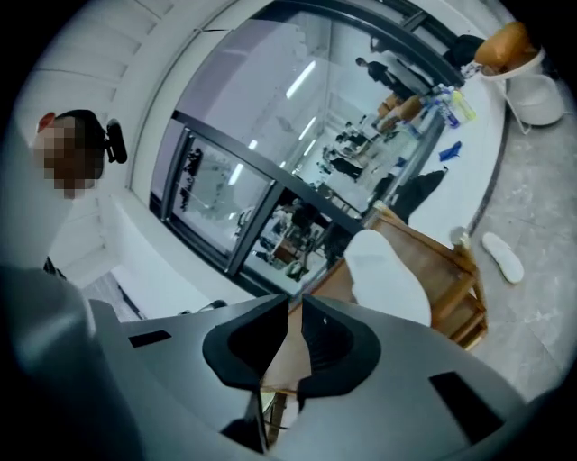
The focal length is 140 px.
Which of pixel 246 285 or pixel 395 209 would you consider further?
pixel 246 285

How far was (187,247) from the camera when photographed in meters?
0.974

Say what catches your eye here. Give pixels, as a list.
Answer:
- glass partition [271,208]

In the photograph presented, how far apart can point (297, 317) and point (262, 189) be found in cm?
70.4

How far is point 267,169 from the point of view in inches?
28.33

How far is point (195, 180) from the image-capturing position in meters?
0.870

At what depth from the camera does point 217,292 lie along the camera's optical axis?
34.03 inches

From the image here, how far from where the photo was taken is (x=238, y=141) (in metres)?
0.687

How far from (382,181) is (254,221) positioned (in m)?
1.014

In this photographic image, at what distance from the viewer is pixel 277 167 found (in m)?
0.710

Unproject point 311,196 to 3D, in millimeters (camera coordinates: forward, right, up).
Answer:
(733, 96, 173)

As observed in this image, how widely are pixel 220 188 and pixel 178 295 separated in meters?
0.936

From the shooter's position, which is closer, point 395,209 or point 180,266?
point 395,209

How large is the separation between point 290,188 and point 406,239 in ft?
2.026

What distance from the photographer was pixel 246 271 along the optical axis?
115.7 cm

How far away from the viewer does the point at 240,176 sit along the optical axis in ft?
2.648

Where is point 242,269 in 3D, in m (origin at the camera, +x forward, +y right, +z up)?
(1.143, -0.466, -0.375)

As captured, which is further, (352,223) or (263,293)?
(263,293)
